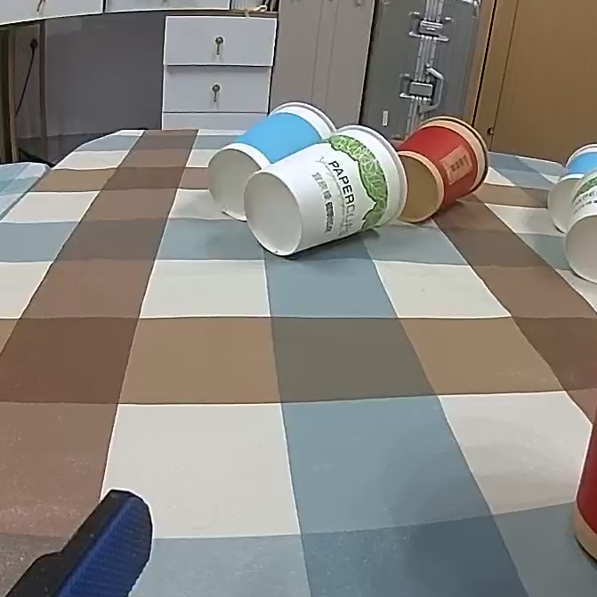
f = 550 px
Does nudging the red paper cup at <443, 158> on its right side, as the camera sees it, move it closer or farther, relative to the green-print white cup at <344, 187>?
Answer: Closer.
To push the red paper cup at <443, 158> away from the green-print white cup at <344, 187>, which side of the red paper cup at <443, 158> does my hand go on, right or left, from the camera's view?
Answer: Left.
